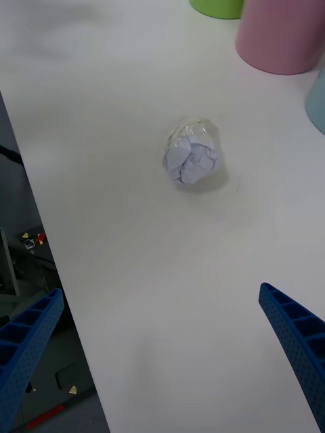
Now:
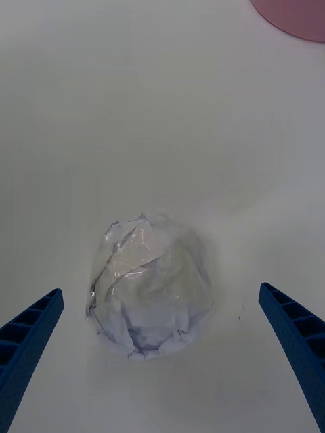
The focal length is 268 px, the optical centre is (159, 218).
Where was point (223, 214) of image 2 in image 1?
[227, 142]
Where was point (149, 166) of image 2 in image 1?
[186, 119]
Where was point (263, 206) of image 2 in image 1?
[248, 139]
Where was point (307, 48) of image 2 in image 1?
[269, 75]
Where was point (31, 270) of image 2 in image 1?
[121, 161]
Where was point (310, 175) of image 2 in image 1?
[273, 128]
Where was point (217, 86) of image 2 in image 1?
[222, 88]
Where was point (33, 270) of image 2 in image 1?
[122, 161]
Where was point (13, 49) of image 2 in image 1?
[112, 66]
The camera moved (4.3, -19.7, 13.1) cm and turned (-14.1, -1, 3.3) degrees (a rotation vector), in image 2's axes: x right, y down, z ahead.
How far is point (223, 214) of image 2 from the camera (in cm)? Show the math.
Match in image 1: (227, 142)
Lens distortion: small
Without the rotation = (227, 142) rotated by (14.1, 1, -3.3) degrees = (233, 58)
Parallax in y = 58 − 214 = -156 px
Pixels from centre = 58 − 218 = -160 px
Depth = (focal length × move down − pixels from centre × move ahead) ÷ parallax = (268 × (-19.7) − (-160) × 13.1) ÷ (-156) = (-5279.6 − (-2096)) ÷ (-156) = -3183.6 ÷ (-156) = 20.4 cm
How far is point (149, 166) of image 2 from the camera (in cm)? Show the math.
Match in image 1: (186, 119)
Lens distortion: small
Without the rotation = (186, 119) rotated by (14.1, 1, -3.3) degrees = (186, 33)
Parallax in y = 33 − 166 = -133 px
Pixels from centre = 33 − 218 = -185 px
Depth = (focal length × move down − pixels from centre × move ahead) ÷ parallax = (268 × (-19.7) − (-185) × 13.1) ÷ (-133) = (-5279.6 − (-2423.5)) ÷ (-133) = -2856.1 ÷ (-133) = 21.5 cm
